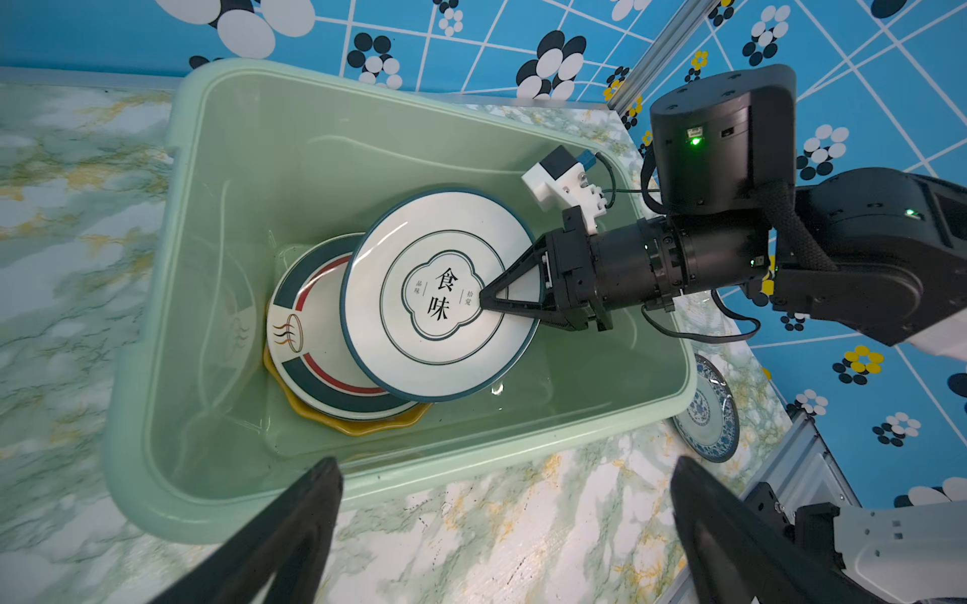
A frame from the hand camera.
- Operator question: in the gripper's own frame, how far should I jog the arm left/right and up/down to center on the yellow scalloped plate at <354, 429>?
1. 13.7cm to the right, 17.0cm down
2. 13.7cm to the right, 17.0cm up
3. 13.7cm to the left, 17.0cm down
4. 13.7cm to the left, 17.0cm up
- 3
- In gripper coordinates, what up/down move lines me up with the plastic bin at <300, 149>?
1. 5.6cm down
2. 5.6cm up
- 2
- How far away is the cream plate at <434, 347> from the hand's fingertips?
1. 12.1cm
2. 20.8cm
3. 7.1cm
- 2
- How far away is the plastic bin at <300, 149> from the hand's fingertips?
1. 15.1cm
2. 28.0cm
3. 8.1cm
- 2
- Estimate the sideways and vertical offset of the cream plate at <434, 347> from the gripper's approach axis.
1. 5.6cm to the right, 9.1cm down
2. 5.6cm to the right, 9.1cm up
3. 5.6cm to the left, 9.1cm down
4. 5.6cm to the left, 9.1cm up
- 3
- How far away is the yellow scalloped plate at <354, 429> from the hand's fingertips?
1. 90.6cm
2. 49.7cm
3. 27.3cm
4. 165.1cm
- 3
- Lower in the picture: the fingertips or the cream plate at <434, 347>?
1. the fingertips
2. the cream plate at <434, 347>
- 1
